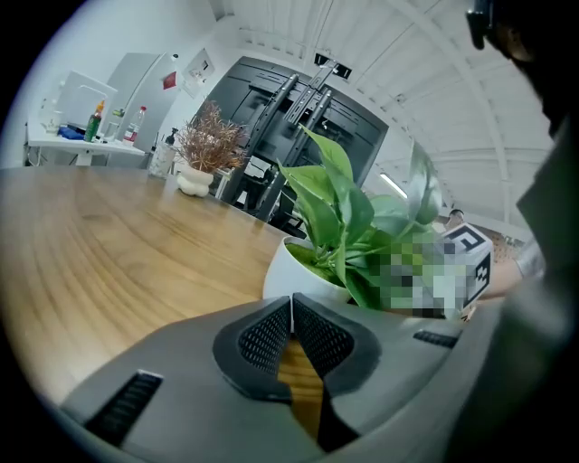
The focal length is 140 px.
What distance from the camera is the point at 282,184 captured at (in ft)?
2.143

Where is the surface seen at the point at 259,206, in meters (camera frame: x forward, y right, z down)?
(1.876, -0.447, -0.332)

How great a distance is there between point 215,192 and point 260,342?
8.397 ft

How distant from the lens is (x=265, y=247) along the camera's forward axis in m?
0.319

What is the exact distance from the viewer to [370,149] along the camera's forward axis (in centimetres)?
74.7

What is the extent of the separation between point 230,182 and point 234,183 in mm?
24

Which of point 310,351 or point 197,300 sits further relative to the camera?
point 197,300

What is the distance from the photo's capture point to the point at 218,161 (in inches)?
14.02

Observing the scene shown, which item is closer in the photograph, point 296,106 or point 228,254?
point 228,254

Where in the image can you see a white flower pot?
(291, 272)

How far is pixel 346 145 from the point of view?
726 millimetres

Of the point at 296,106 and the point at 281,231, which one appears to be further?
the point at 296,106

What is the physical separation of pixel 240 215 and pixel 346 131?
0.715m

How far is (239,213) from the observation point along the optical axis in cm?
45.8

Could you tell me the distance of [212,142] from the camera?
1.027 feet

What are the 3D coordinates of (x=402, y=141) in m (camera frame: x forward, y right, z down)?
(1.969, 2.197, -1.759)

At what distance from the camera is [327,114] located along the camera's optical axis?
59.4 cm

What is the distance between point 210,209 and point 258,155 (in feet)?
1.591
